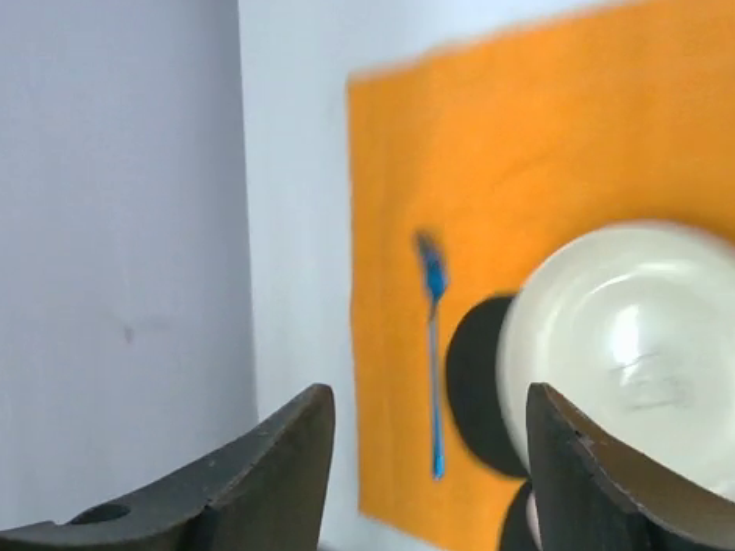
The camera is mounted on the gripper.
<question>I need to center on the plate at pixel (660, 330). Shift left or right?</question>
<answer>Right</answer>
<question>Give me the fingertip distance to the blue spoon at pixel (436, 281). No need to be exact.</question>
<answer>36 cm</answer>
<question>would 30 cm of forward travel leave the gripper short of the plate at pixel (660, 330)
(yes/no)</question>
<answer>No</answer>
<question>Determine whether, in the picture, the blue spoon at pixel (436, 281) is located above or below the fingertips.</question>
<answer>Above</answer>
